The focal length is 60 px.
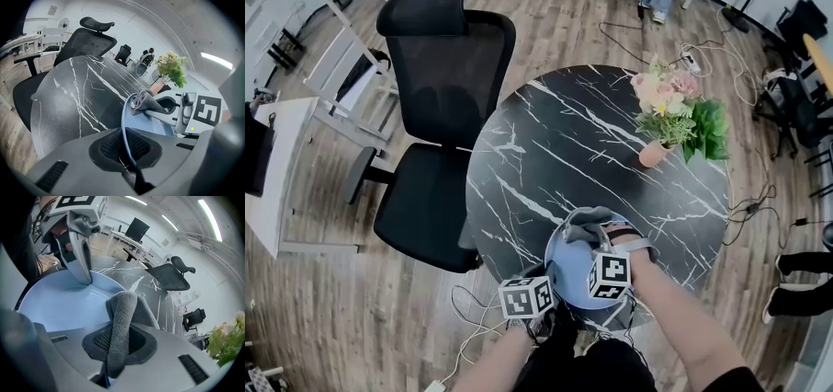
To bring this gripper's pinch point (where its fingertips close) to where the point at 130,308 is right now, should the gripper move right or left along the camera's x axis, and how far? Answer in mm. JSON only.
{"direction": "right", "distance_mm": 20}

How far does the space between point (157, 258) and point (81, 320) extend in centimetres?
144.8

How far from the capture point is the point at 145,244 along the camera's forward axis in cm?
336.8

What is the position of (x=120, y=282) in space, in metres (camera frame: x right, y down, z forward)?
(-0.008, -0.035, 0.189)

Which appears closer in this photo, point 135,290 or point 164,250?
point 135,290

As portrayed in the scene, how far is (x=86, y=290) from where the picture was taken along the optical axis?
12.0 cm

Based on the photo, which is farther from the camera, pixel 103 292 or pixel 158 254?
pixel 158 254

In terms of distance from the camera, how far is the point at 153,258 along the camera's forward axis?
1.033m

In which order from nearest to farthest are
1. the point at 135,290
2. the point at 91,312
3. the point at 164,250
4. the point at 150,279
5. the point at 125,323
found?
the point at 125,323 < the point at 91,312 < the point at 135,290 < the point at 150,279 < the point at 164,250

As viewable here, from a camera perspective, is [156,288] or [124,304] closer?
[124,304]

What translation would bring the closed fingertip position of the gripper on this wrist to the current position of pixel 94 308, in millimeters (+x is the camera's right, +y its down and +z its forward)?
(-52, -19, 5)

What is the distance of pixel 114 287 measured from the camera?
13.1 cm

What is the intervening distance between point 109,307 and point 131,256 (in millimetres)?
824

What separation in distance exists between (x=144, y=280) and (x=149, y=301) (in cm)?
11.1

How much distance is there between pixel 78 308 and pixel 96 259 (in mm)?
189

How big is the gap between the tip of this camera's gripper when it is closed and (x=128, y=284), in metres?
0.129

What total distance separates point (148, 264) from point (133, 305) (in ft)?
5.374

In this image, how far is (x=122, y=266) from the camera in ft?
0.816

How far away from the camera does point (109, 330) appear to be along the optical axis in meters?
0.074

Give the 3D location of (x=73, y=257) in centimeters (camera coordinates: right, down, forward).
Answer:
(-7.3, -5.3, 6.3)

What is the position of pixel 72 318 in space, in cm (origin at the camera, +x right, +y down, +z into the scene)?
(-9.6, 4.7, 8.3)

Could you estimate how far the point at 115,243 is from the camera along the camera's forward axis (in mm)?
2584

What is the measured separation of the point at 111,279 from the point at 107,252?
1.411m

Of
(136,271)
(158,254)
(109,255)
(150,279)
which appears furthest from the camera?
(109,255)

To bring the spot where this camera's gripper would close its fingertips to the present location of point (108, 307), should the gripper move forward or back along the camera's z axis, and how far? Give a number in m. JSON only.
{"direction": "forward", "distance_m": 0.023}

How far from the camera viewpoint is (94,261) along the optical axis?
183mm

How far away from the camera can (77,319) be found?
0.087 m
